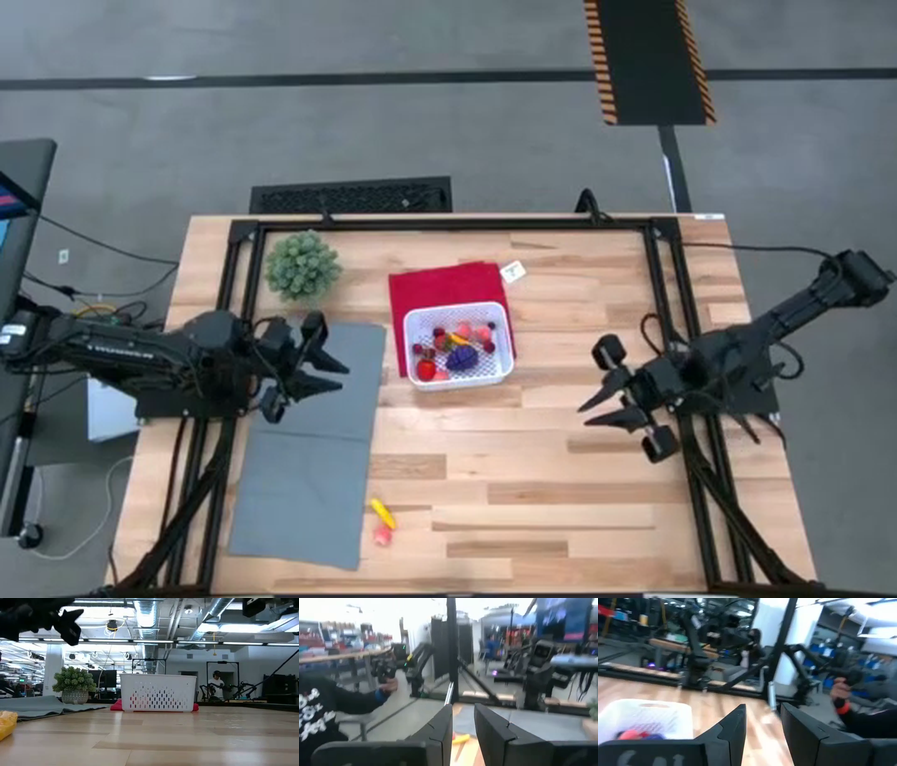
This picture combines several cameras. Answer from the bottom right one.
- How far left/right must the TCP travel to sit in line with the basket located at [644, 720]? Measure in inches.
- 10.5in to the left to line up with the basket located at [644, 720].
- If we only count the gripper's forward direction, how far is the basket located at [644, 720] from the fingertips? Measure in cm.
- About 21.6cm.
